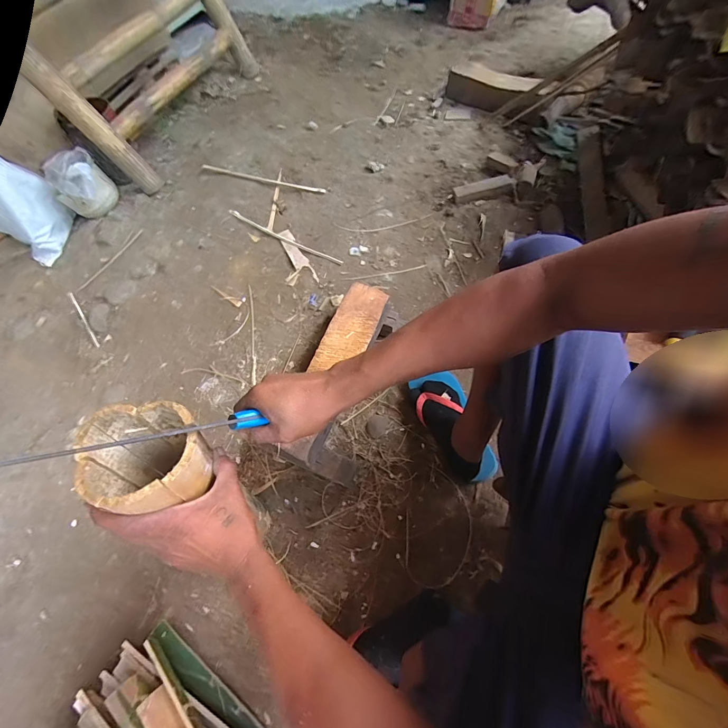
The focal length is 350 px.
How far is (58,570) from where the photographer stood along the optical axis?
72.9cm

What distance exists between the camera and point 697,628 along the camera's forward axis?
0.203m

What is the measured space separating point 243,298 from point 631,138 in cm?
123.0

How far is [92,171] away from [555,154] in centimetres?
157.5

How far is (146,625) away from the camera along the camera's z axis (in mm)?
651

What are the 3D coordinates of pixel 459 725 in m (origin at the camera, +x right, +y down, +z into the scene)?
(0.084, 0.318, 0.313)

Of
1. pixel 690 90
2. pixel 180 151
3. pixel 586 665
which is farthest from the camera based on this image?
pixel 180 151

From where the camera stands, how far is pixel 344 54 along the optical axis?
1794 mm

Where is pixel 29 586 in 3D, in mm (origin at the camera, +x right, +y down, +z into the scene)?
(-673, 448, 714)

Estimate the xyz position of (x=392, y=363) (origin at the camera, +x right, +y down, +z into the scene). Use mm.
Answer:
(29, -1, 355)

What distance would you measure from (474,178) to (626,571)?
4.379 feet

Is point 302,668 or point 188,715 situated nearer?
point 302,668

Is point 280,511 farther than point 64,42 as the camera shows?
No

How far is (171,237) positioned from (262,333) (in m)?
0.542

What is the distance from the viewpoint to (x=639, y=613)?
0.854ft

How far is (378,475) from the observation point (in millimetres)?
754

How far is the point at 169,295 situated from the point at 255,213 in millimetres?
409

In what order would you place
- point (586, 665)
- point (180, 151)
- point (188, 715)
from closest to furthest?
point (586, 665), point (188, 715), point (180, 151)

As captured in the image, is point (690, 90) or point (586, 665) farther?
point (690, 90)

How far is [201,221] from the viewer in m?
1.238

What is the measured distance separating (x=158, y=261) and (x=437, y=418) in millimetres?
1025

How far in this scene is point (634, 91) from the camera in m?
1.141

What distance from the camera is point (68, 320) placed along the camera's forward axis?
1.079 metres
